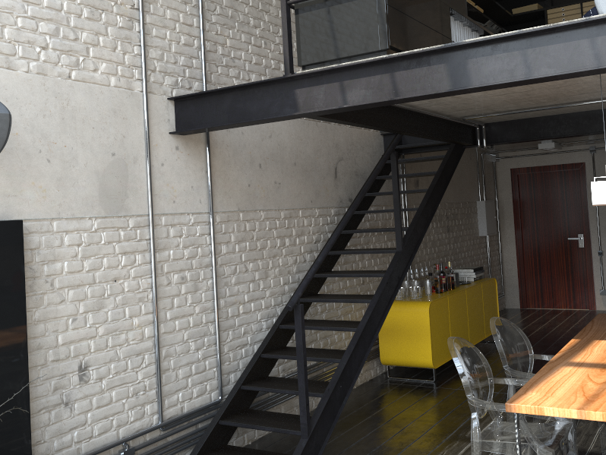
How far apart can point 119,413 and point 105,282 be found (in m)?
0.78

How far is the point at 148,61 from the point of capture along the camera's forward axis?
4.35 m

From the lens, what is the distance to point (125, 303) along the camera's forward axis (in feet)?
13.6

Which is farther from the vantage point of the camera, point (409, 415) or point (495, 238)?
point (495, 238)

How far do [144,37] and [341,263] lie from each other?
9.62 ft

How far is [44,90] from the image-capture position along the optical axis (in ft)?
12.1

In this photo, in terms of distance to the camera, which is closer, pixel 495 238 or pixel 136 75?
pixel 136 75

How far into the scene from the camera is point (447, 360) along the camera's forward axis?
6.75 metres

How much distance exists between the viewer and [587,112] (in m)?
6.08

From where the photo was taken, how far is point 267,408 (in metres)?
5.24

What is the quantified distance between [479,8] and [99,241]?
21.9 ft

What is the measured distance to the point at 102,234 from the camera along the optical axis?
4.00 m

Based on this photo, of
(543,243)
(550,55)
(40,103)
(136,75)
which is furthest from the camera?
(543,243)

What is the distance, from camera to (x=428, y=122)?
18.4 ft

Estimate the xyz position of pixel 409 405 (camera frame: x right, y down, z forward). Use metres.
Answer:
(0.91, 1.51, 5.80)

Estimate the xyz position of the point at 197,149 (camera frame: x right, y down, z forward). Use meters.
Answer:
(-0.74, -0.55, 4.70)

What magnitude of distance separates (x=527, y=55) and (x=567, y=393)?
5.42ft

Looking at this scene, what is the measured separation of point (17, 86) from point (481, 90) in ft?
7.98

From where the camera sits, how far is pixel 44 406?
365 cm

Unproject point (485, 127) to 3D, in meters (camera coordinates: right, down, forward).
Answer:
(1.83, -0.99, 6.61)

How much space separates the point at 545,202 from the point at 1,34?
28.5 ft

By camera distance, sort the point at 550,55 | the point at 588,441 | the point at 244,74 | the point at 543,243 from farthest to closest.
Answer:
1. the point at 543,243
2. the point at 244,74
3. the point at 588,441
4. the point at 550,55

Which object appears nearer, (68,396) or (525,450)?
(525,450)
